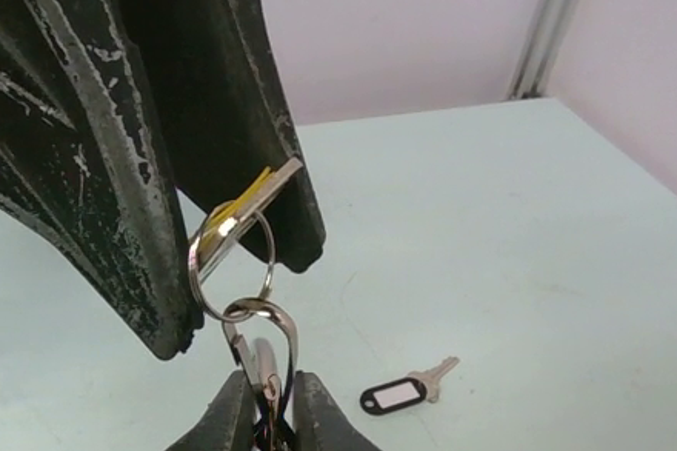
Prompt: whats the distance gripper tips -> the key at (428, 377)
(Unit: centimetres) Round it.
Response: Roughly 34 centimetres

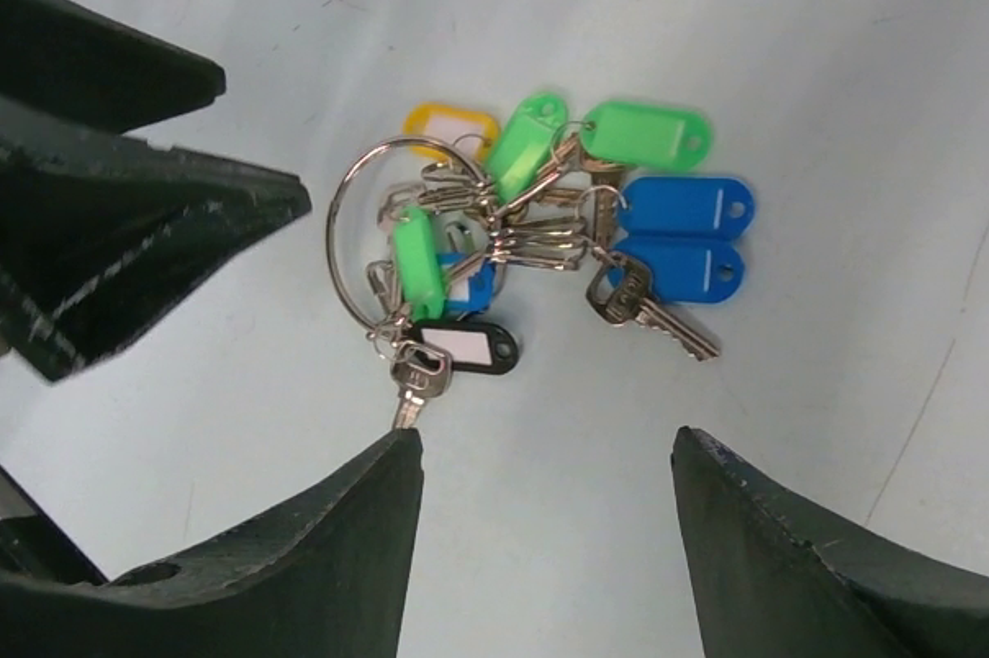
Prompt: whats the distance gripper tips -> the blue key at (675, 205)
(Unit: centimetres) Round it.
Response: Roughly 13 centimetres

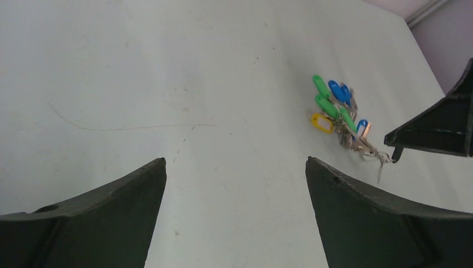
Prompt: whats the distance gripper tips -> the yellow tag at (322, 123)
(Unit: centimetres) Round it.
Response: Roughly 27 centimetres

